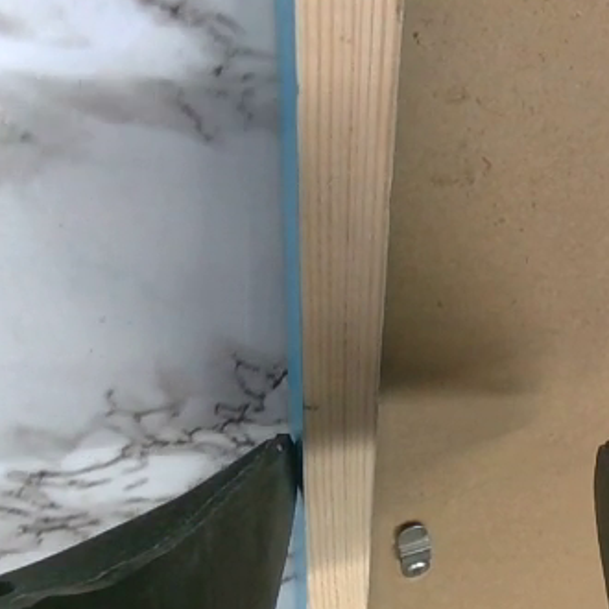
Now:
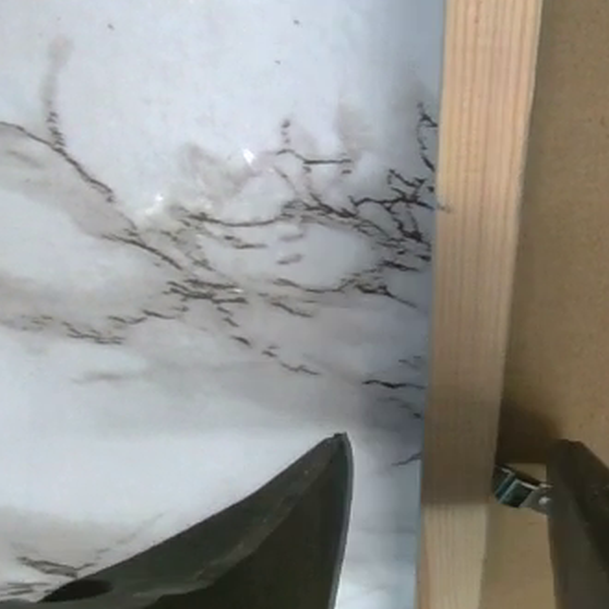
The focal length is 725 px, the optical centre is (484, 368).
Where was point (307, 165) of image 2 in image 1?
[137, 417]
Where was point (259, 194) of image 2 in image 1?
[95, 447]
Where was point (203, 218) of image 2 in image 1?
[44, 475]
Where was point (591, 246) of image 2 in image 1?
[401, 422]
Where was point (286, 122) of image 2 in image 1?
[110, 391]
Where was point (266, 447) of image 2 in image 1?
out of view
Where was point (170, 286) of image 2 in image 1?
[22, 529]
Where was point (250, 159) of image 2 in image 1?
[80, 424]
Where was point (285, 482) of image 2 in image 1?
on the gripper
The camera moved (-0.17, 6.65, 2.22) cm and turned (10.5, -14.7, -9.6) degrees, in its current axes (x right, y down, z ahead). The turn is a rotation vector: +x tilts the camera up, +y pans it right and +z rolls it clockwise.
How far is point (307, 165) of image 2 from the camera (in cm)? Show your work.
Same point in image 1: (137, 417)
Lens distortion: small
Without the rotation = (137, 417) rotated by (-10.5, 14.7, 9.6) degrees = (326, 503)
Disparity in y = 503 - 165 = 338 px
Pixels from centre = 503 - 368 = 135 px
Depth = (focal length × move down - pixels from centre × move ahead) / disparity = (725 × 6.65 - 135 × 2.22) / 338 = (4821.25 - 299.7) / 338 = 4521.55 / 338 = 13.4 cm
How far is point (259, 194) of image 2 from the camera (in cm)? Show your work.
Same point in image 1: (95, 447)
Lens distortion: small
Without the rotation = (95, 447) rotated by (-10.5, 14.7, 9.6) degrees = (285, 523)
Disparity in y = 523 - 194 = 329 px
Pixels from centre = 523 - 368 = 155 px
Depth = (focal length × move down - pixels from centre × move ahead) / disparity = (725 × 6.65 - 155 × 2.22) / 329 = (4821.25 - 344.1) / 329 = 4477.15 / 329 = 13.6 cm
